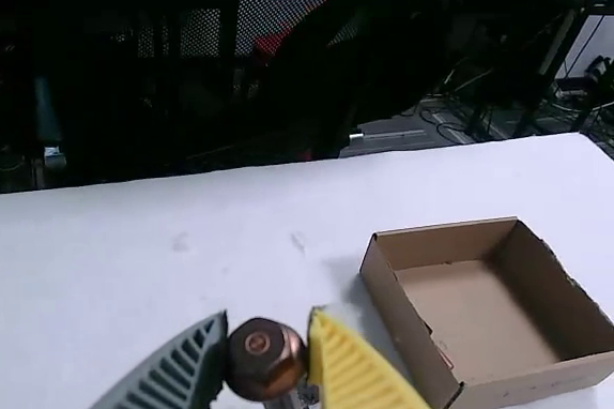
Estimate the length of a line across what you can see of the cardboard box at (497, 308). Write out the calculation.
Actual size ≈ 16.3 cm
Opposite edges: (388, 331), (583, 290)
Size in pixels = sqrt((583 - 388)^2 + (331 - 290)^2) = 199 px
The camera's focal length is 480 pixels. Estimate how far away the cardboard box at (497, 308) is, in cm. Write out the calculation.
Depth = focal length * actual size / size in pixels = 480 * 16.3 / 199 = 39.3 cm
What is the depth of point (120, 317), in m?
0.38
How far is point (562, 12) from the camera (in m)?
2.28
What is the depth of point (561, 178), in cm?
60.2
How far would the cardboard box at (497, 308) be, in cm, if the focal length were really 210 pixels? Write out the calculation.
Depth = focal length * actual size / size in pixels = 210 * 16.3 / 199 = 17.2 cm
